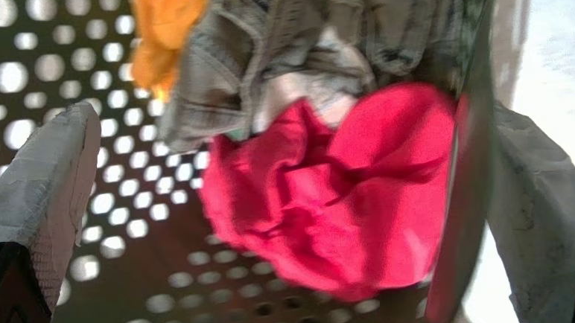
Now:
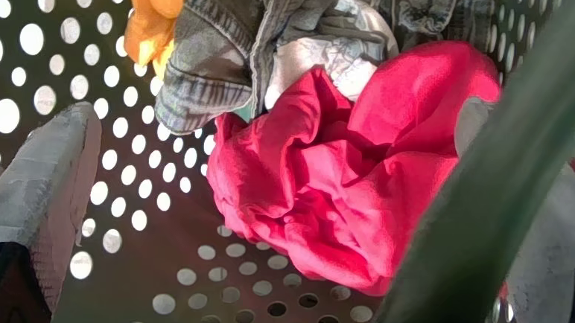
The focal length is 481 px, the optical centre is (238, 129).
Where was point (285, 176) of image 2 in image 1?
[273, 195]
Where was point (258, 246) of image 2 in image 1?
[244, 254]
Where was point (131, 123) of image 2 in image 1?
[132, 141]
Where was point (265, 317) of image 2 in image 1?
[252, 316]
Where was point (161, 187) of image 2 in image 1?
[157, 199]
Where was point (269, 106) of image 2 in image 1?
[258, 131]
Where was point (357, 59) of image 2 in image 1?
[339, 91]
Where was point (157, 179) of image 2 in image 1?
[153, 192]
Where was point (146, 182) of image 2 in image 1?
[144, 194]
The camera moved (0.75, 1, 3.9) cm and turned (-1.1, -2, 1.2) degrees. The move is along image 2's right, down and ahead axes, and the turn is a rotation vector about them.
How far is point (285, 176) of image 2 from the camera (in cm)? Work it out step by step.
Same point in image 1: (273, 195)
Lens distortion: small
Without the rotation = (273, 195) rotated by (1.1, 2, -1.2) degrees = (291, 185)
Shift in y = 185 − 176 = 9 px, too small to triangulate
Depth ≈ 30.5 cm
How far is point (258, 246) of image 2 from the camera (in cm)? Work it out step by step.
Same point in image 1: (244, 254)
Lens distortion: small
Without the rotation = (244, 254) rotated by (1.1, 2, -1.2) degrees = (263, 244)
Shift in x = 263 − 258 = 5 px, too small to triangulate
Depth ≈ 38.4 cm
